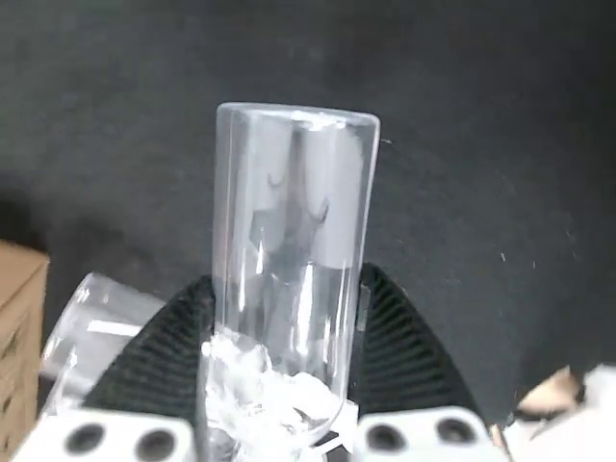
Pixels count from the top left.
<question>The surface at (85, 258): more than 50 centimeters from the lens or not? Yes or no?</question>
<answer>No.</answer>
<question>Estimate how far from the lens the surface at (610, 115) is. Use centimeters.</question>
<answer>The camera is 16.1 centimeters from the surface at (610, 115).</answer>
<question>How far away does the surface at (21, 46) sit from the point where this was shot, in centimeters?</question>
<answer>Estimated at 14.9 centimeters.</answer>
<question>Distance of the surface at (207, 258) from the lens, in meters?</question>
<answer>That's 0.193 meters.</answer>
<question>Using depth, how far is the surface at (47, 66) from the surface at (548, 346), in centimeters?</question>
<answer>About 25.2 centimeters apart.</answer>
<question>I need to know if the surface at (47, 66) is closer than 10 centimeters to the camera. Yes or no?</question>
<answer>No.</answer>
